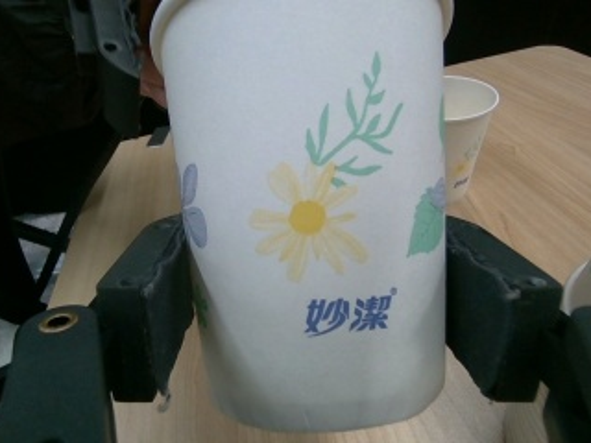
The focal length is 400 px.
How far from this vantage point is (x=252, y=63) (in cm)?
6.7

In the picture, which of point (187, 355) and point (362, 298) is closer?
point (362, 298)

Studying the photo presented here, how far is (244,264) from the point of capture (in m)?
0.073

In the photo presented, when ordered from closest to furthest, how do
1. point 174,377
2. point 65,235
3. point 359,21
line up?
point 359,21 → point 174,377 → point 65,235

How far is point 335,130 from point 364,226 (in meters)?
0.017

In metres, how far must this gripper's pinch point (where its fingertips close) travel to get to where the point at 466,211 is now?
0.238

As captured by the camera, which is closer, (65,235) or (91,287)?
(91,287)

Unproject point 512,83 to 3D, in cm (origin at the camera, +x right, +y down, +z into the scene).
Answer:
(24.4, -15.6, 46.4)

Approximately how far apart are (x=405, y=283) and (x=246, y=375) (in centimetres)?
3.6

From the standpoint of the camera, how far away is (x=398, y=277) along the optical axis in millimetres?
74

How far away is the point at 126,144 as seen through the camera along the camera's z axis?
48.4 centimetres

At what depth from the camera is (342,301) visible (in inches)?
2.86

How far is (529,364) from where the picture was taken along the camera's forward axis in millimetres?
72

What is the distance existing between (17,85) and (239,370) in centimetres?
28.6

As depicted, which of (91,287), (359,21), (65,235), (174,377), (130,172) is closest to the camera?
(359,21)

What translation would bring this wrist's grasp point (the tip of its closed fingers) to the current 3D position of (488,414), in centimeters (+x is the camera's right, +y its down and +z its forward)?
(9.1, 8.6, 8.8)

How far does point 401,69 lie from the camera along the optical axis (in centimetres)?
7.0

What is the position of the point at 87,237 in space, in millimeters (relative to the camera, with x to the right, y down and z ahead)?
(-190, 14, 356)

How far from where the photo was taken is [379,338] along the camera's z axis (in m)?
0.075

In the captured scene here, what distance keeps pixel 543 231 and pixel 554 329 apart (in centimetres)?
25.2

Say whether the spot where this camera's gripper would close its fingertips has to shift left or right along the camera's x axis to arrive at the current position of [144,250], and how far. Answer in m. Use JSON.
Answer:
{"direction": "left", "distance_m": 0.033}

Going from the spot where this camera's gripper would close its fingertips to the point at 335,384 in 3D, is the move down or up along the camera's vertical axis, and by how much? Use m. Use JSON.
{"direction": "down", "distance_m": 0.022}

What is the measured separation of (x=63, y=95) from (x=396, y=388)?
297mm

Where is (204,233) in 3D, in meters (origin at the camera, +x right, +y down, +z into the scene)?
(-0.018, 0.002, 0.077)

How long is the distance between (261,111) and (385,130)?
0.021 metres

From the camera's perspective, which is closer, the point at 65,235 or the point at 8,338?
the point at 8,338

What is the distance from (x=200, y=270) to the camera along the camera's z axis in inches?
3.18
